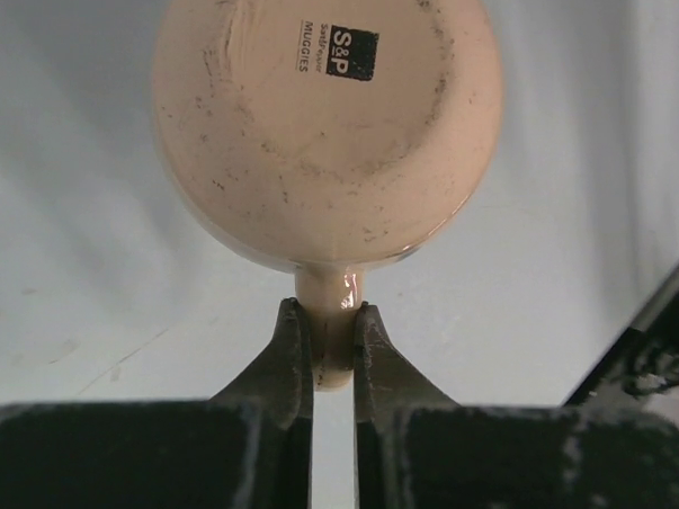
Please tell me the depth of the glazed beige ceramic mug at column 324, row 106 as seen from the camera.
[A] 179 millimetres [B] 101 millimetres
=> B
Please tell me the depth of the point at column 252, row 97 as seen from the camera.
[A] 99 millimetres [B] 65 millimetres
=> A
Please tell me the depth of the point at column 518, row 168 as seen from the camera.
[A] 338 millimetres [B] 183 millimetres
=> A
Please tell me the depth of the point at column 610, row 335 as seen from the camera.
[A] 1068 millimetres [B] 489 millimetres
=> B
